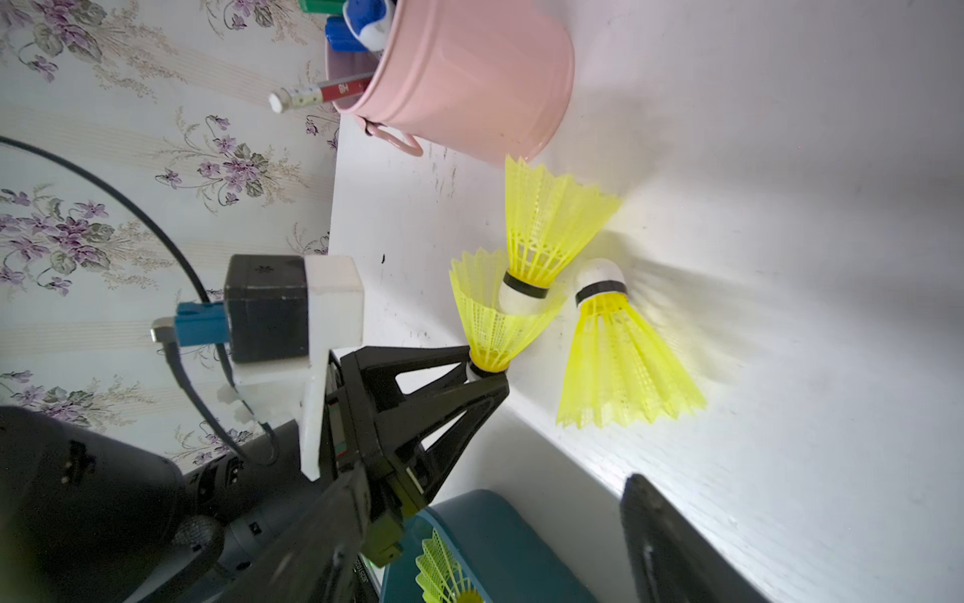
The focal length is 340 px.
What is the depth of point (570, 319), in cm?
20.5
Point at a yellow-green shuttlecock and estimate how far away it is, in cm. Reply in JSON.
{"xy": [500, 333], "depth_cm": 18.8}
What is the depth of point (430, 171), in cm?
31.4
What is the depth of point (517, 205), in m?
0.179
